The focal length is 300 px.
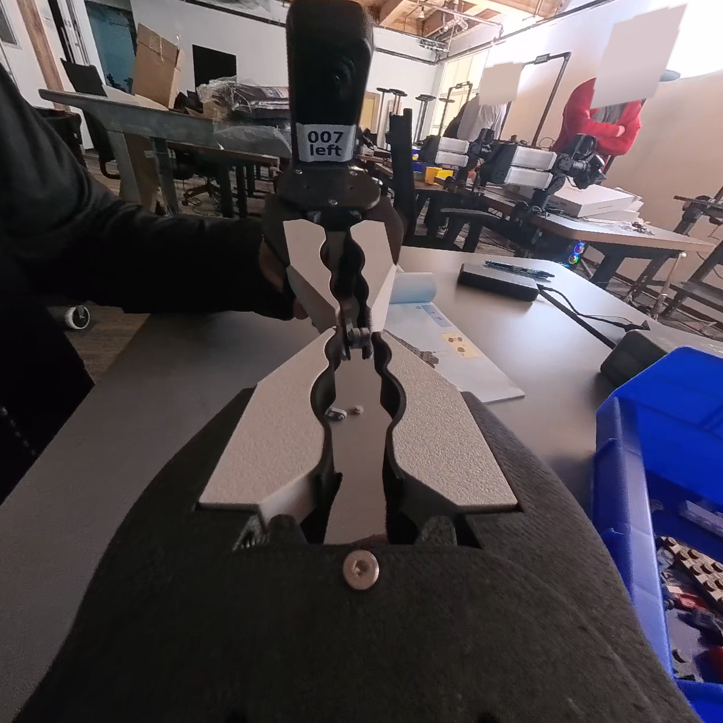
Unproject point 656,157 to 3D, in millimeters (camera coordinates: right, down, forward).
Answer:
(3212, -2223, 3306)

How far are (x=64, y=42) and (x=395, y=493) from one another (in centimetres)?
701.9

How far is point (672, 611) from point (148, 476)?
1.042 ft

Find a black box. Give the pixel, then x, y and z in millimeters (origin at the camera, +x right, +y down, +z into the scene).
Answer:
[497,283], at (228, -131, 510)

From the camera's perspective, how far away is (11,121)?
234 mm

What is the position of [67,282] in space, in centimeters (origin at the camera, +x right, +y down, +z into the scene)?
(-29.5, -7.9, 30.4)

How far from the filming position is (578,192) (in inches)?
55.39

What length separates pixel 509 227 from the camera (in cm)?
133.2

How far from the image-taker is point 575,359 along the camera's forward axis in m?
0.38

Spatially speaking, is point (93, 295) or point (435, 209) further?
point (435, 209)

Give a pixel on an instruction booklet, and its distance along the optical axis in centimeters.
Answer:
(450, 352), 35.3 centimeters

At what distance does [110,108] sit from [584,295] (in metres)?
2.01

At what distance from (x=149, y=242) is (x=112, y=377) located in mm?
145

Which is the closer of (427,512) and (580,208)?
(427,512)

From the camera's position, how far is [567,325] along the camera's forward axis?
18.07 inches

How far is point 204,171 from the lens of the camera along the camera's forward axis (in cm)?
248.4

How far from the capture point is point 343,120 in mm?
194

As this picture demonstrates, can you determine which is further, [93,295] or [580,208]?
[580,208]

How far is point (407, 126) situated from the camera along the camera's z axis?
3.640 ft
